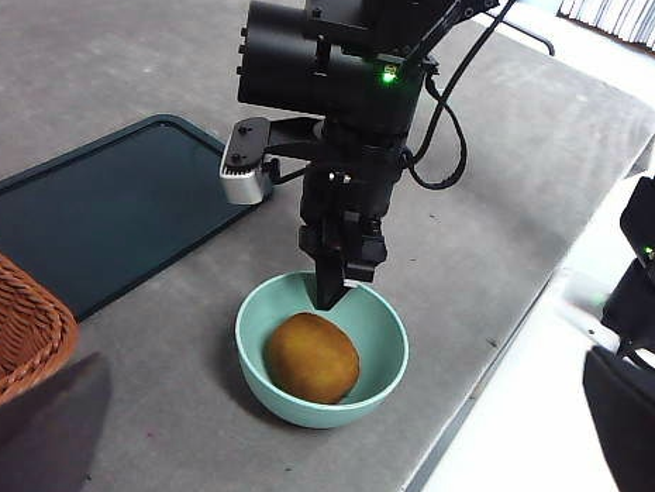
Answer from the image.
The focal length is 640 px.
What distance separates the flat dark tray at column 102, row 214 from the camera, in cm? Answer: 56.0
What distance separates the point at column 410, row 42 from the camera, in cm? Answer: 36.7
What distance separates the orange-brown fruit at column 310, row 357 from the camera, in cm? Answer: 44.1
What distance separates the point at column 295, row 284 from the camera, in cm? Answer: 48.2
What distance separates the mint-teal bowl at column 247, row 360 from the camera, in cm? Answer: 42.3
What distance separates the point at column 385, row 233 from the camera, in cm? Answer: 61.7
